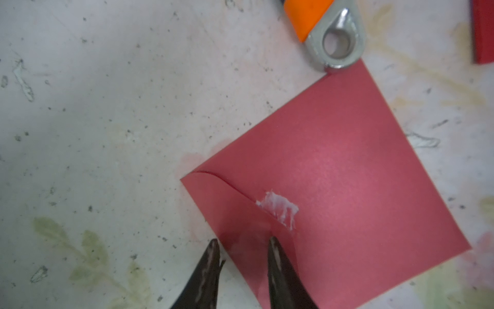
tool-frame up/down offset to the red envelope at 328,156 (m; use signs: + is up)	+0.046
the red envelope at 328,156 side relative to gripper (left/right)	right
TCP to the red envelope at 328,156 along tool axis (m)	0.015
